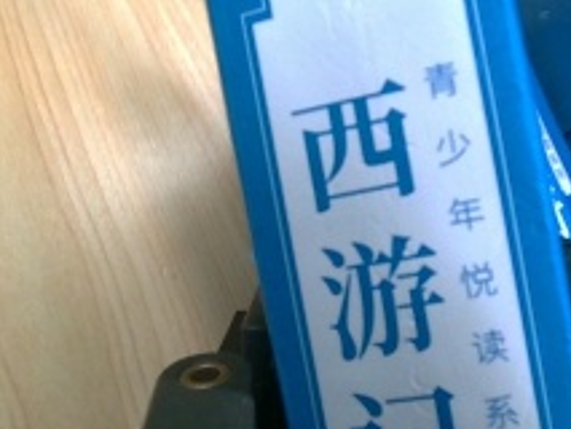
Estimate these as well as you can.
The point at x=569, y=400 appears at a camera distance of 5.8 centimetres.
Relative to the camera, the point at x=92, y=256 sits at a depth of 13.9 centimetres.
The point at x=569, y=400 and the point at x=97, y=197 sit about 11.8 centimetres from each other.
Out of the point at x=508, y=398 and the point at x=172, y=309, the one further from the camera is the point at x=172, y=309.
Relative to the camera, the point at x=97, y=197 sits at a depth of 14.6 centimetres.
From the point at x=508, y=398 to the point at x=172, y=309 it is 9.6 centimetres.
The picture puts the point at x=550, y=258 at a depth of 5.8 centimetres.
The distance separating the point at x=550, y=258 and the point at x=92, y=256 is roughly 10.8 centimetres.
